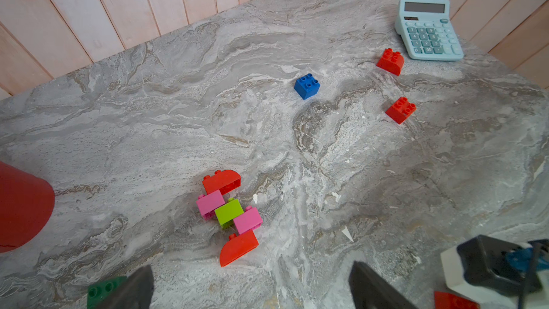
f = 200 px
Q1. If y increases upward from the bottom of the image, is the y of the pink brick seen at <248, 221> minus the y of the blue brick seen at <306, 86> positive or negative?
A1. negative

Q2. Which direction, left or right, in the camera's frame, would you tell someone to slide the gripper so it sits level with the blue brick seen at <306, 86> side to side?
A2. right

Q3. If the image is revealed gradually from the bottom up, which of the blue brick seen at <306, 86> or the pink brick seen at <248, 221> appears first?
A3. the pink brick

